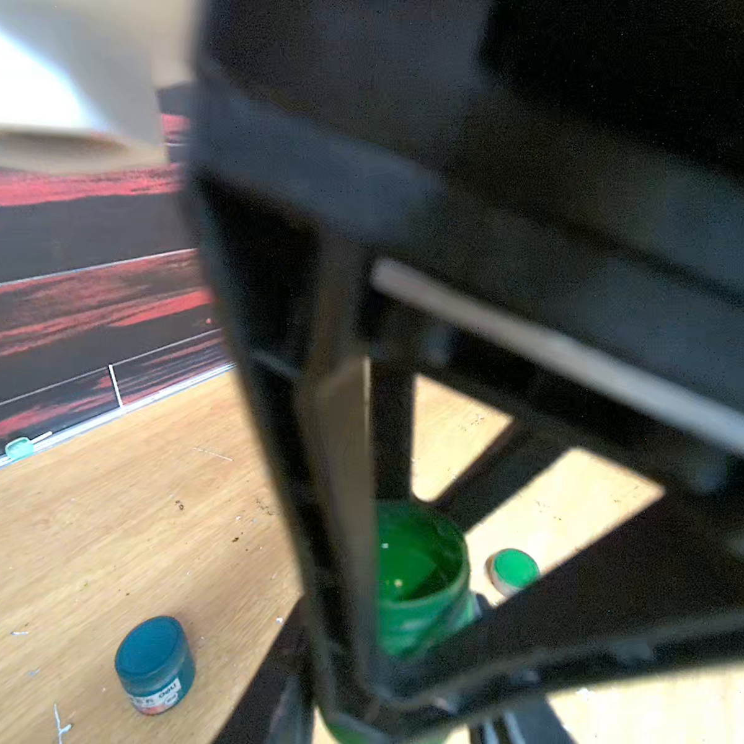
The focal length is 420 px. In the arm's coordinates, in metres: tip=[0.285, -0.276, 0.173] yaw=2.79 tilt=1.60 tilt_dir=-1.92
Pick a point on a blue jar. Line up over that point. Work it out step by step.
Blue jar: pixel (155, 664)
Spot straight below the gripper: below the picture
Gap right in the picture ≈ -0.120 m
Gap up in the picture ≈ 0.070 m
Picture right, in the arm's axes = (cos(yaw), sin(yaw)) = (cos(2.79), sin(2.79)) = (-0.939, 0.344)
Picture up, in the arm's axes = (-sin(yaw), cos(yaw)) = (-0.344, -0.939)
Move = gap right * picture right + gap up * picture up = -0.120 * (-0.939, 0.344) + 0.070 * (-0.344, -0.939) = (0.089, -0.107) m
Target = tip + move = (0.285, -0.276) + (0.089, -0.107) = (0.374, -0.383) m
Length of the move = sqrt(0.089^2 + (-0.107)^2) = 0.139 m
Lined up to begin with (within 0.02 m)? 0.139 >= 0.02, so no
